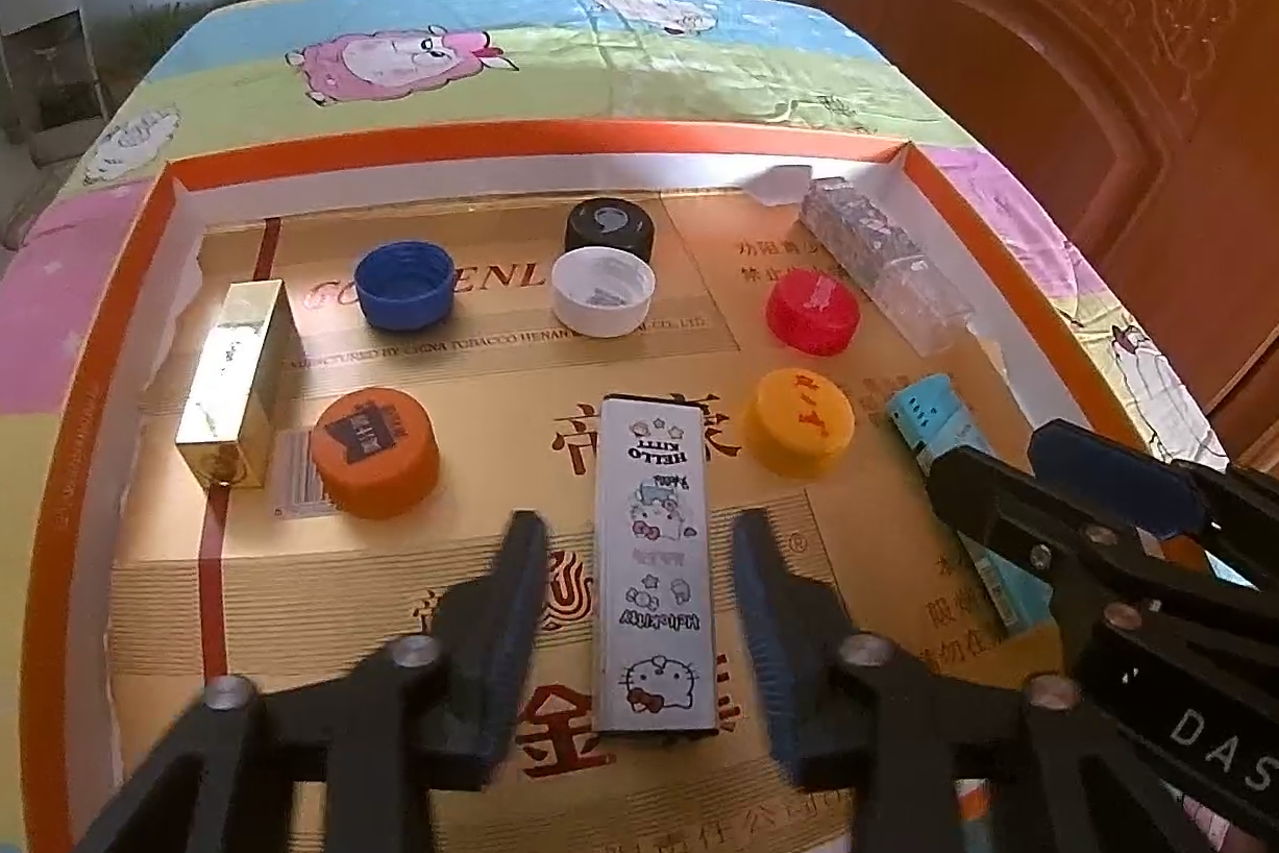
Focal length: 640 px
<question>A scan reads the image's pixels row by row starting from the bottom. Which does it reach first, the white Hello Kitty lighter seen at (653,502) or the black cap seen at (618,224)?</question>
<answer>the white Hello Kitty lighter</answer>
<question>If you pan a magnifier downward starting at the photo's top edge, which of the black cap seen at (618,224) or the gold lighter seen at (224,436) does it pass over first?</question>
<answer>the black cap</answer>
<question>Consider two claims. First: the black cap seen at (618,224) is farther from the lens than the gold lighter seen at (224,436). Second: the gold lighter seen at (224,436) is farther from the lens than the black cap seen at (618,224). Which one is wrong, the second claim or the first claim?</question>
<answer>the second claim</answer>
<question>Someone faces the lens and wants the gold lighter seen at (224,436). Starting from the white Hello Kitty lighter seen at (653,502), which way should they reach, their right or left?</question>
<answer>right</answer>
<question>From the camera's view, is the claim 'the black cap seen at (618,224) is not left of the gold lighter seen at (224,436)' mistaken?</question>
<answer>no</answer>
